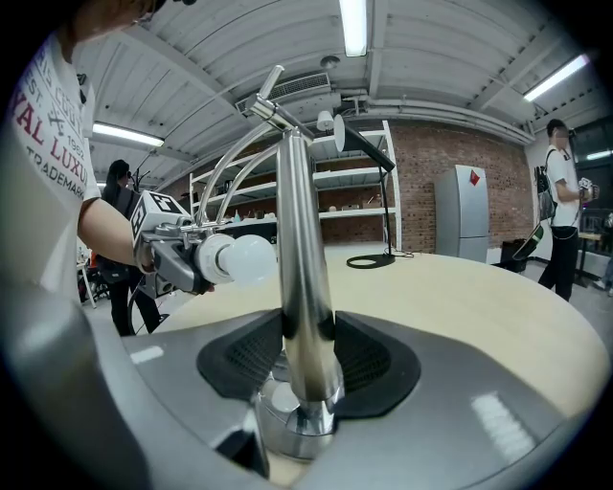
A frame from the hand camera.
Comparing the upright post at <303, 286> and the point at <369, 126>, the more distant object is the point at <369, 126>.
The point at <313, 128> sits 1.89 m from the camera.
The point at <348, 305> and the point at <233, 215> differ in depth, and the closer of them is the point at <348, 305>.
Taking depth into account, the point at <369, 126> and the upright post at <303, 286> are 2.52 m apart.
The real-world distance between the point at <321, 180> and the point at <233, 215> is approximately 1.79 m.
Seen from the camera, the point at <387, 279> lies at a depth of 0.38 m.
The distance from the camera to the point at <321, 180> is 1.49 m.
